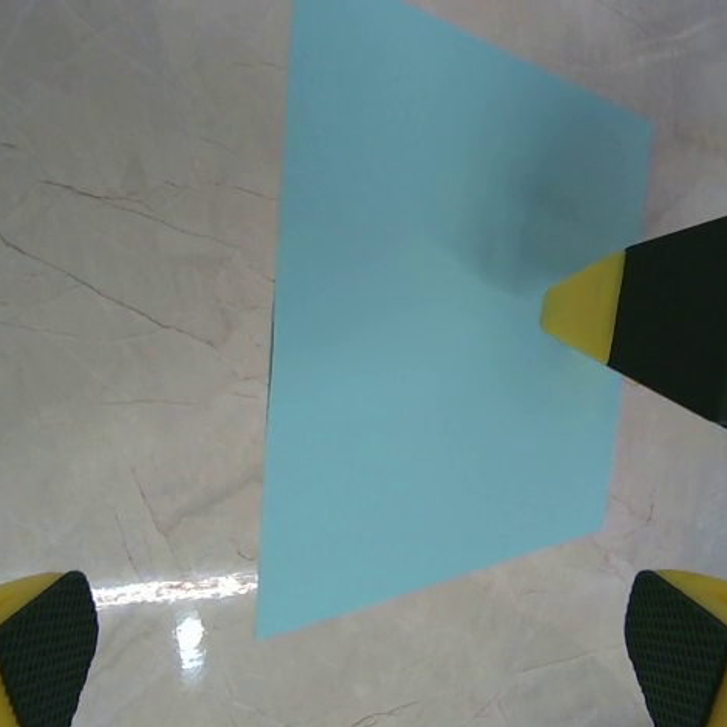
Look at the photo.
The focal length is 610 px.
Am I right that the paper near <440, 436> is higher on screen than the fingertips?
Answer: Yes.
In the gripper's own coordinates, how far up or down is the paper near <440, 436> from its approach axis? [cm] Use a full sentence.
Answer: The up/down move of the end effector in its own frame that lines it up with the paper near <440, 436> is 4.6 cm down.
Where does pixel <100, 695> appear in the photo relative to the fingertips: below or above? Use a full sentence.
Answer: Pixel <100, 695> appears below the fingertips in the photo.
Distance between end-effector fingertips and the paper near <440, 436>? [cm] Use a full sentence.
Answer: The distance from the fingertips to the paper near <440, 436> is 13.4 cm.
